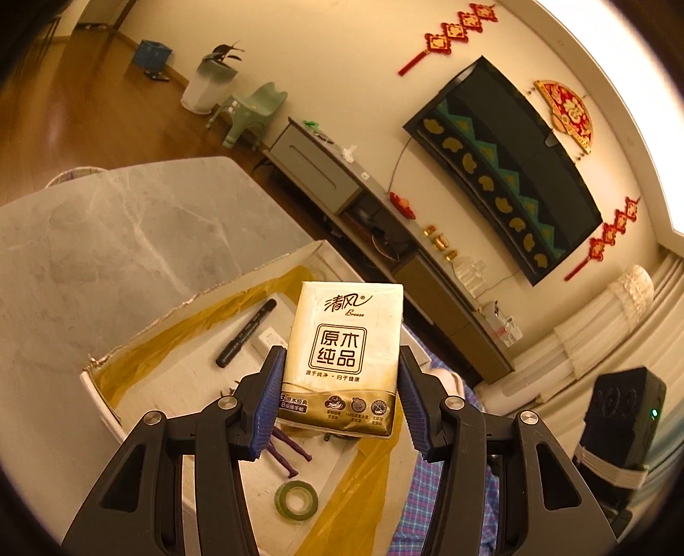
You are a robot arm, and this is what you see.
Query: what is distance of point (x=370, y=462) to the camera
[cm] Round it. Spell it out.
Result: Twenty-four centimetres
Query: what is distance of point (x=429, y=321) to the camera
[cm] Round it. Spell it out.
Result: One hundred fifty-nine centimetres
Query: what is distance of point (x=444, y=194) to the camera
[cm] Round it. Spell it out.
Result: One hundred fifty-nine centimetres
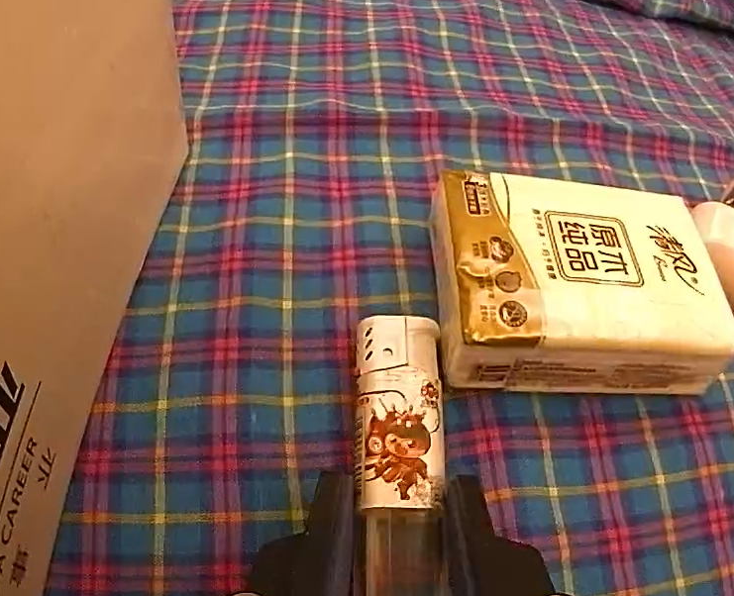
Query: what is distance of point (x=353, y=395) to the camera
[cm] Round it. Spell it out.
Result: Fourteen centimetres
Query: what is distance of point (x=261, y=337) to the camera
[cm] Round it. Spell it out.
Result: Fifteen centimetres
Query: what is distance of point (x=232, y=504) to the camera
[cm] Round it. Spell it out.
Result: Thirteen centimetres
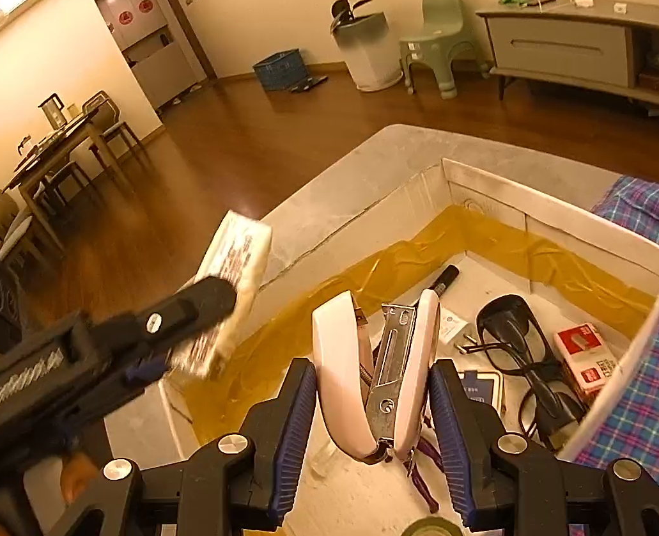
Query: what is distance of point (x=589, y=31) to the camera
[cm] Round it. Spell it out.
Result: Ninety-five centimetres
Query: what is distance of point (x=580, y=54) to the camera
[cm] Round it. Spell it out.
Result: One hundred five centimetres
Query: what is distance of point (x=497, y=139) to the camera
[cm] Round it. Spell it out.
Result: One hundred thirty-six centimetres
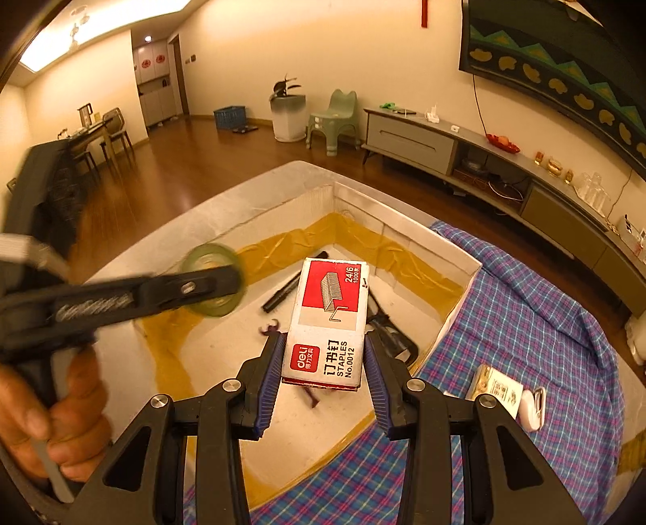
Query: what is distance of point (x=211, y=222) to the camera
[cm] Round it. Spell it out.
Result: Forty-eight centimetres
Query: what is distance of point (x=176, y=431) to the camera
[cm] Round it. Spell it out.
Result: Six centimetres
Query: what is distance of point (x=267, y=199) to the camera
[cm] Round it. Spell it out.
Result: Fifty-three centimetres
